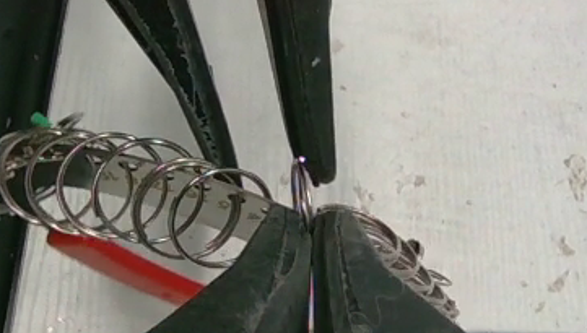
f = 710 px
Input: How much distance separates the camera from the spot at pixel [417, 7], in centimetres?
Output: 32.9 centimetres
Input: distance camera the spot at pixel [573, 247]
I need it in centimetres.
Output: 29.7 centimetres
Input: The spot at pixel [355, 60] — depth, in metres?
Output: 0.313 metres
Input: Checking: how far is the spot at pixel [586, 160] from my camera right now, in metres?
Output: 0.313 metres
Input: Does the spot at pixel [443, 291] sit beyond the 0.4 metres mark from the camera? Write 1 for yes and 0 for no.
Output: 0
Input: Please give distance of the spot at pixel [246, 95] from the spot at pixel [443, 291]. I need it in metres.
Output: 0.114 metres
